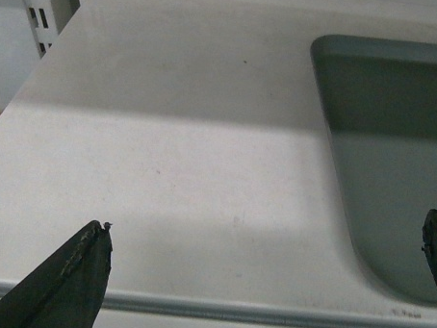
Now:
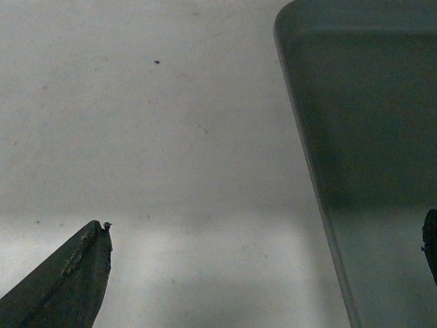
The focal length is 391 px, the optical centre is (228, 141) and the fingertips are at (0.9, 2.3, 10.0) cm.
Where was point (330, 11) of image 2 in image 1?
[343, 43]
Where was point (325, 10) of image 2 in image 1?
[340, 43]
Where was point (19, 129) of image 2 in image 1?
[178, 83]
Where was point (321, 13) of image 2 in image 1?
[337, 44]
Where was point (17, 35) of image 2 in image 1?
[170, 42]
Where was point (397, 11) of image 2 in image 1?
[384, 46]
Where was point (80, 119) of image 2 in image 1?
[207, 82]
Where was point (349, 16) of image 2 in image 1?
[355, 47]
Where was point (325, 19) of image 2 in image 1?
[340, 48]
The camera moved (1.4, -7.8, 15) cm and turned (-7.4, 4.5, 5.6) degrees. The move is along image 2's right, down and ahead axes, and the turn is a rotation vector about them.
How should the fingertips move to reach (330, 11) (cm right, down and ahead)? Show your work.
In image 1: (343, 43)
Lens distortion: small
With the camera's turn undone = (343, 43) rotated by (7.4, -4.5, -5.6) degrees = (302, -20)
Disparity in y = -20 - 11 = -31 px
Pixels from centre = -20 - 141 = -161 px
Depth = (focal length * move down - pixels from centre * move ahead) / disparity = (391 * (-7.8) - (-161) * 15) / (-31) = (-3049.8 - (-2415)) / (-31) = -634.8 / (-31) = 20.5 cm
Right of the camera ≈ 5.4 cm
Down from the camera ≈ -7.0 cm
Offset = (right, down, depth) - fingertips = (5.4, -7.0, 20.5) - (0.9, 2.3, 10.0) = (4.5, -9.3, 10.5) cm
Between the fingers? no
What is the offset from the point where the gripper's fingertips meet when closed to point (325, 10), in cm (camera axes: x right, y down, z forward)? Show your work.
In image 1: (340, 43)
Lens distortion: small
With the camera's turn undone = (340, 43) rotated by (7.4, -4.5, -5.6) degrees = (299, -20)
Disparity in y = -20 - 10 = -30 px
Pixels from centre = -20 - 141 = -161 px
Depth = (focal length * move down - pixels from centre * move ahead) / disparity = (391 * (-7.8) - (-161) * 15) / (-30) = (-3049.8 - (-2415)) / (-30) = -634.8 / (-30) = 21.2 cm
Right of the camera = (x - centre x) * depth / focal length = (325 - 228) * 21.2 / 391 = 5.3 cm
Down from the camera = (y - centre y) * depth / focal length = (10 - 141) * 21.2 / 391 = -7.1 cm
Offset = (right, down, depth) - fingertips = (5.3, -7.1, 21.2) - (0.9, 2.3, 10.0) = (4.4, -9.4, 11.2) cm
Between the fingers? no
